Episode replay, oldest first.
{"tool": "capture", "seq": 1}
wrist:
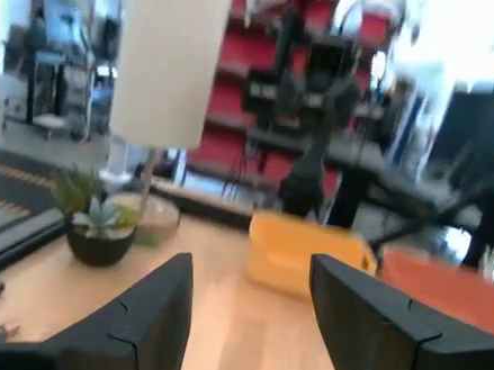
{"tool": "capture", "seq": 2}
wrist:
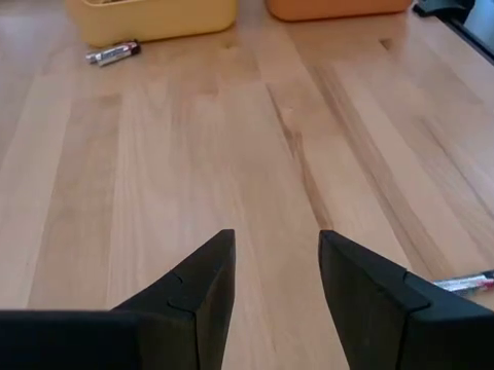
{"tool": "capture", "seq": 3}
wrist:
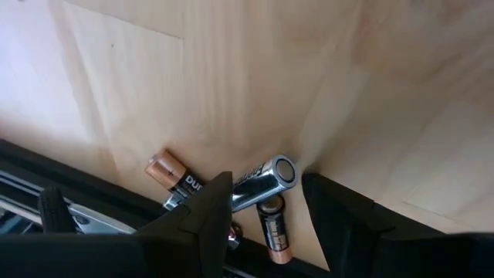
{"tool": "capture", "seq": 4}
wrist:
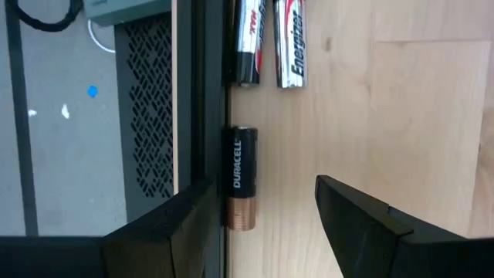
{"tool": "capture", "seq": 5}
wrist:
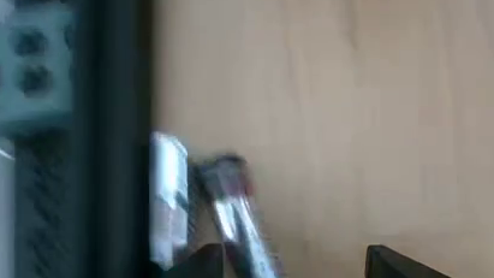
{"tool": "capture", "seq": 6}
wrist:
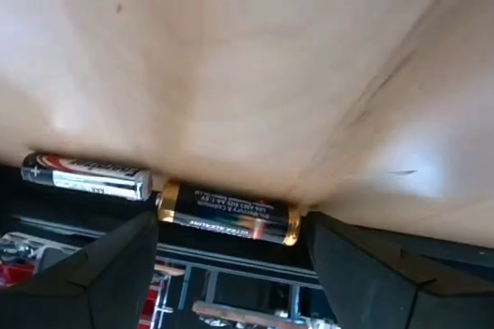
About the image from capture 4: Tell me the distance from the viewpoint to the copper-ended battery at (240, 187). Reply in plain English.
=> The copper-ended battery at (240, 187) has a depth from the camera of 11.1 centimetres.
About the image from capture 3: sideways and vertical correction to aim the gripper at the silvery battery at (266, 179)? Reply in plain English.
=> Centering the claw on the silvery battery at (266, 179) means moving it 0.3 centimetres left and 0.7 centimetres up.
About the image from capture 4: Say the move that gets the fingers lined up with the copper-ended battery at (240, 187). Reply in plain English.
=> The horizontal and vertical correction to target the copper-ended battery at (240, 187) is 1.4 centimetres left and 0.2 centimetres down.
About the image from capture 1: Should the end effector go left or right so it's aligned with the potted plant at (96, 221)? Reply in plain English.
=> Measured against the claw, the potted plant at (96, 221) lies left.
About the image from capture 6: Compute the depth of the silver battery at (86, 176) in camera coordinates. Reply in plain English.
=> From where the picture was taken, the silver battery at (86, 176) is about 9.7 centimetres away.
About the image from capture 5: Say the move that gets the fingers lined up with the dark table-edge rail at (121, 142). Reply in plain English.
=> To center the dark table-edge rail at (121, 142) on the tool axis, the gripper moves 4.9 centimetres left and 3.3 centimetres up.
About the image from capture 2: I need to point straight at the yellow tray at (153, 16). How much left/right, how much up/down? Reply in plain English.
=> Lining the jaws up with the yellow tray at (153, 16) requires a translation of 11.5 centimetres left and 10.7 centimetres up.
